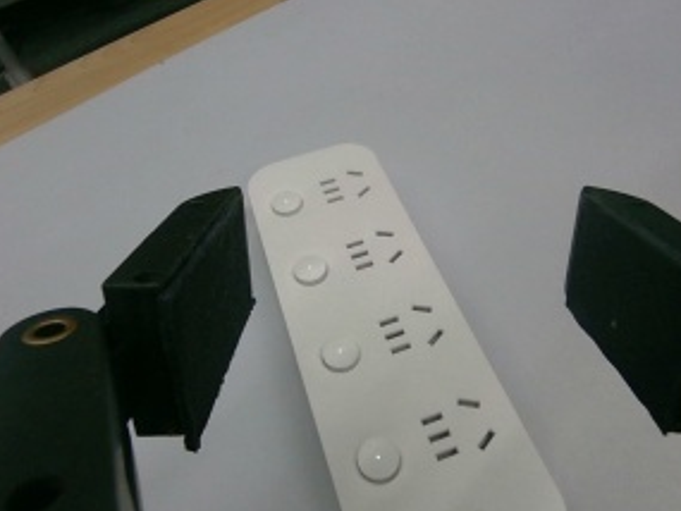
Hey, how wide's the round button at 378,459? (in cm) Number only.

1.5

